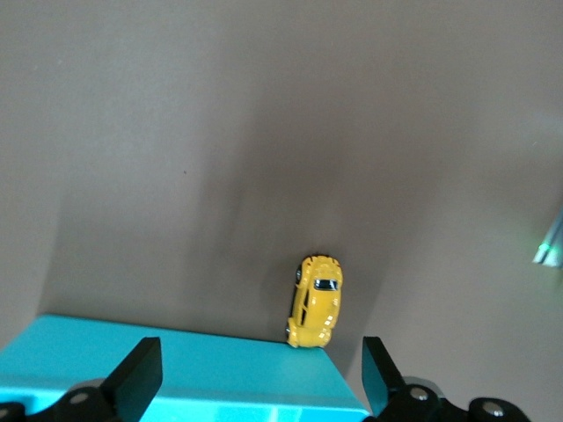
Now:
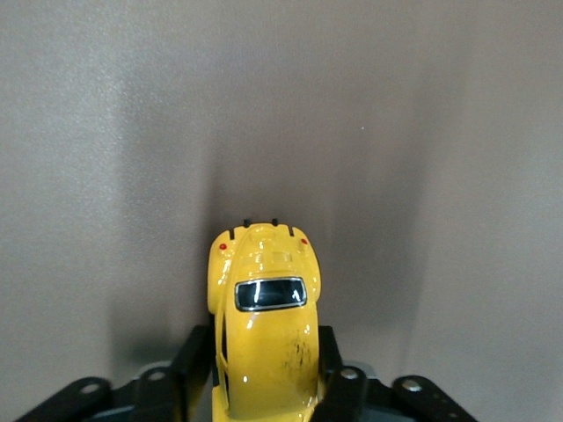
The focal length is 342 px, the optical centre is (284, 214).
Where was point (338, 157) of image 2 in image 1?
[355, 233]
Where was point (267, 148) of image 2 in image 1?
[329, 227]
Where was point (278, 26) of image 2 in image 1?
[342, 184]
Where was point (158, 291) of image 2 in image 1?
[278, 276]
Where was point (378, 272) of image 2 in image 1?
[363, 280]
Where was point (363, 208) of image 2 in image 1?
[361, 254]
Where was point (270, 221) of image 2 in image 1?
[325, 255]
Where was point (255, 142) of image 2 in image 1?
[325, 225]
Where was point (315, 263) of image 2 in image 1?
[341, 274]
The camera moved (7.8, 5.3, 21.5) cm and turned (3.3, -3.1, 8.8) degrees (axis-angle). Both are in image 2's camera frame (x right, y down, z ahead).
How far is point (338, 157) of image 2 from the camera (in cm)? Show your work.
Same point in image 1: (355, 233)
Lens distortion: small
Corrected for the turn = (355, 233) rotated by (-3.3, 3.1, -8.8) degrees = (378, 240)
Disparity in y = 240 - 157 = 83 px
Pixels from centre = 240 - 214 = 26 px
Depth = (focal length * move down - pixels from centre * move ahead) / disparity = (342 * 5.3 - 26 * 21.5) / 83 = (1812.6 - 559) / 83 = 1253.6 / 83 = 15.1 cm
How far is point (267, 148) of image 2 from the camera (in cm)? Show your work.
Same point in image 1: (329, 227)
Lens distortion: small
Corrected for the turn = (329, 227) rotated by (-3.3, 3.1, -8.8) degrees = (351, 238)
Disparity in y = 238 - 148 = 90 px
Pixels from centre = 238 - 214 = 24 px
Depth = (focal length * move down - pixels from centre * move ahead) / disparity = (342 * 5.3 - 24 * 21.5) / 90 = (1812.6 - 516) / 90 = 1296.6 / 90 = 14.4 cm
